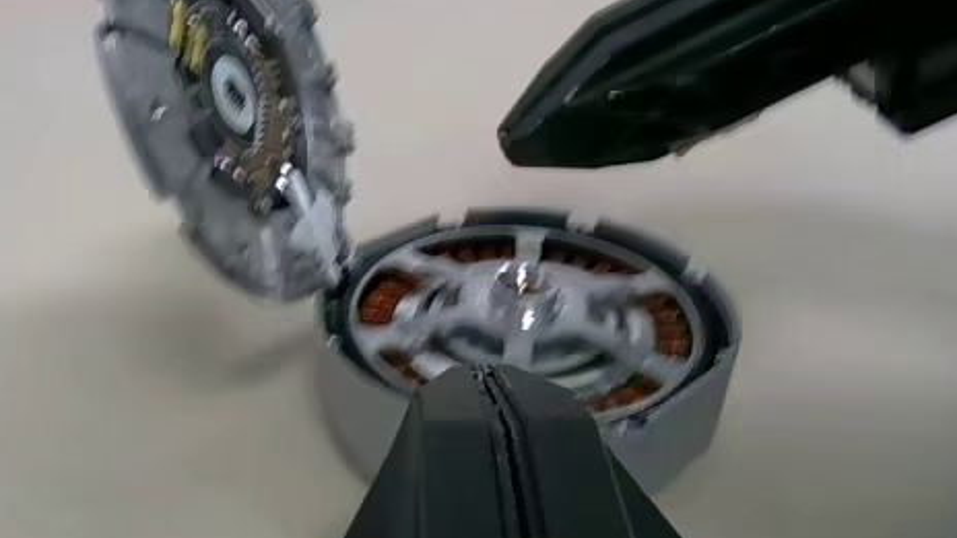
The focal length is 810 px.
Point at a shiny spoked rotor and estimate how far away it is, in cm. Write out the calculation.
Pixel: (566, 306)
Opposite edges: (356, 290), (703, 340)
Size in the image = sqrt((703 - 356)**2 + (340 - 290)**2) = 351 px
True size ~ 8.2 cm
Distance = focal length * true size / size in the image = 810 * 8.2 / 351 = 18.9 cm
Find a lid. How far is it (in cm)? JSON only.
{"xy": [217, 73], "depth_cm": 17.1}
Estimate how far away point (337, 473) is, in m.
0.18
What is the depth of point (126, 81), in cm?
13.7
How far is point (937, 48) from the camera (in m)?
0.15
